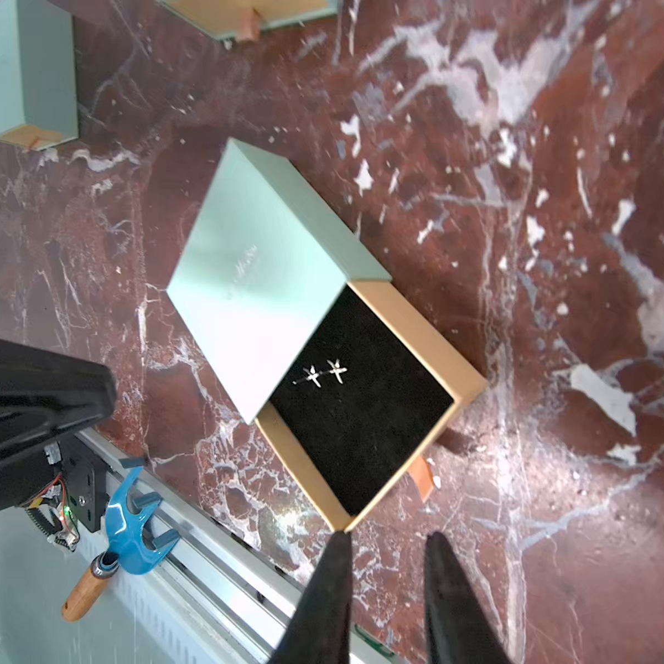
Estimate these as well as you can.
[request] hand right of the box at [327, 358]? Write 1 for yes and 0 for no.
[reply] 1
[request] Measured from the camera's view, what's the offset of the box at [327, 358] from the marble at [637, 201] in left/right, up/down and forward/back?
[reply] Left: 111 millimetres / down: 52 millimetres / forward: 48 millimetres
